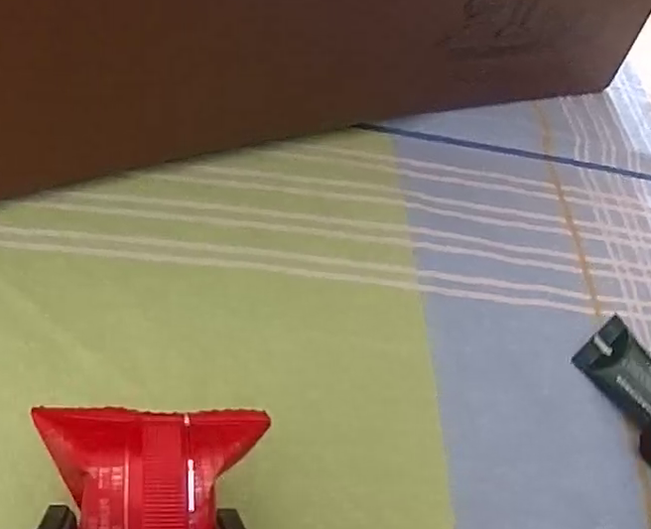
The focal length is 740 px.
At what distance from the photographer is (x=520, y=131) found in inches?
12.01

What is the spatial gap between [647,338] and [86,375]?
0.640 ft

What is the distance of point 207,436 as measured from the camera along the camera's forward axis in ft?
0.451

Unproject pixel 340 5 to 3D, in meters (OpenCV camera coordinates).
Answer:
(0.007, -0.079, 0.219)

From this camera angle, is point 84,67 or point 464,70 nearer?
point 84,67

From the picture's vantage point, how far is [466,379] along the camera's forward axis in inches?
8.79

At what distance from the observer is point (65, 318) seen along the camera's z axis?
0.662 ft

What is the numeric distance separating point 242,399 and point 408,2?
0.447ft

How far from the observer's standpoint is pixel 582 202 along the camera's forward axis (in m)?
0.289

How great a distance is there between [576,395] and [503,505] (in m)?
0.050

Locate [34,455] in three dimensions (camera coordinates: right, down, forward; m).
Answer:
(-0.074, 0.049, 0.175)

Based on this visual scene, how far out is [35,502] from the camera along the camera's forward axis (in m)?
0.167

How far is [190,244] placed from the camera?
22.8cm

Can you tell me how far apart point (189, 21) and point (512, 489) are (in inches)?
6.33

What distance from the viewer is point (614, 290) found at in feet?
0.867

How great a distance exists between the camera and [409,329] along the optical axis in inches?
9.02

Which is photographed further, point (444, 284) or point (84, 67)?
point (444, 284)

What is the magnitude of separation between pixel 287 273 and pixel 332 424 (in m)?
0.052

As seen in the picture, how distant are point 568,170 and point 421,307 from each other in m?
0.110

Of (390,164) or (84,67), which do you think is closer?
(84,67)

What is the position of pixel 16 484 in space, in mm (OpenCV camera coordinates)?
(-77, 56, 169)
